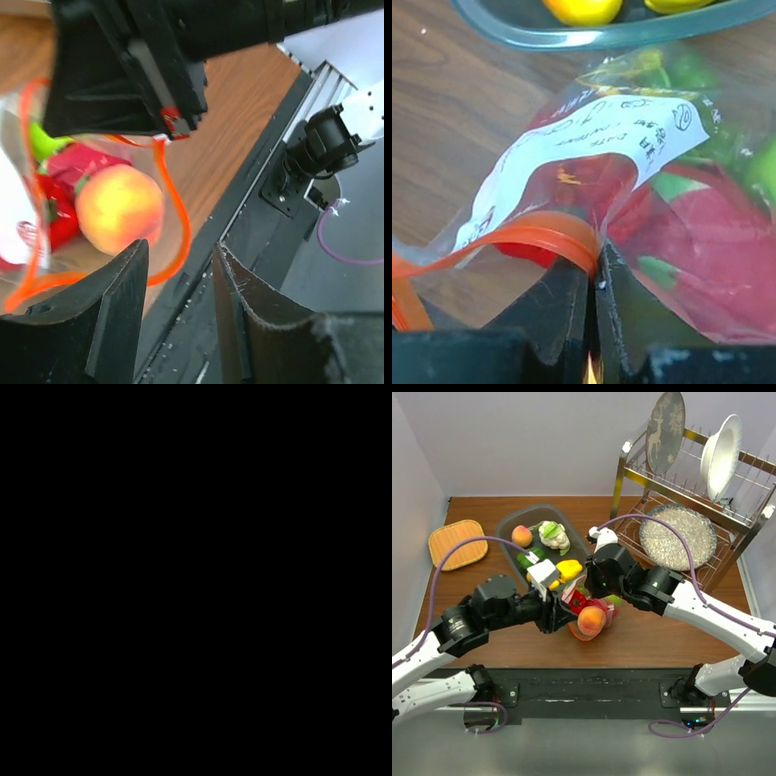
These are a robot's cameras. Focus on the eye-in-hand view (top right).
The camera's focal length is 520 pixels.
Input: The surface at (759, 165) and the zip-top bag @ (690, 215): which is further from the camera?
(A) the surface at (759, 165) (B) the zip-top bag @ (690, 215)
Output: A
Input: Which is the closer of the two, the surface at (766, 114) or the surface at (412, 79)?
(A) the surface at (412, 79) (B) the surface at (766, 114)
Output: B
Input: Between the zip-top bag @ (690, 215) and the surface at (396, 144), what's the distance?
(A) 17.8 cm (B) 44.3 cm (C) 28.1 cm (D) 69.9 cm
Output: C
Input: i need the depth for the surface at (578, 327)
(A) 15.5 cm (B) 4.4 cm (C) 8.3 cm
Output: C
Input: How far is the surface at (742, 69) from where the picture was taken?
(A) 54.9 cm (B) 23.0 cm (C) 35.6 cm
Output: C
